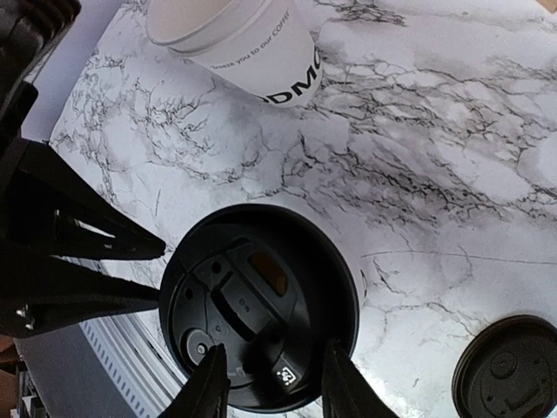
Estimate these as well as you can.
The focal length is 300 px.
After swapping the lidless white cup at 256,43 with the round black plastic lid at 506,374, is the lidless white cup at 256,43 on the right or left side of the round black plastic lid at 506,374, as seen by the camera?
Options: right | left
right
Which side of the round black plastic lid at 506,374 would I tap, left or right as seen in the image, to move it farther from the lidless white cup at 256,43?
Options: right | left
left
